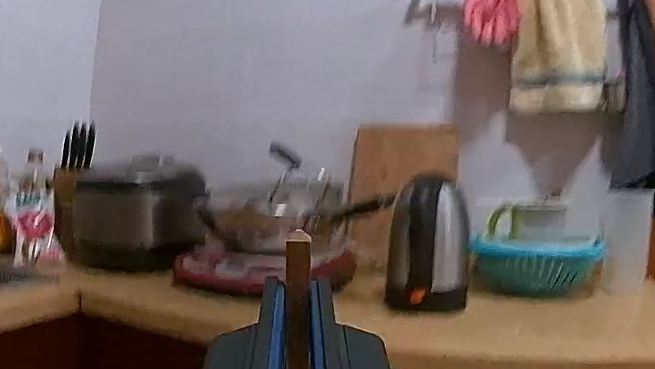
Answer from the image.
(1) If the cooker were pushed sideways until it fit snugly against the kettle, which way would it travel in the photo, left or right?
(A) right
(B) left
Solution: A
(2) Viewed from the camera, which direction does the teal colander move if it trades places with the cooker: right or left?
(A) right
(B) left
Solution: B
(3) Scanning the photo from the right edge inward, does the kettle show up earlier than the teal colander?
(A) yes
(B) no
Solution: B
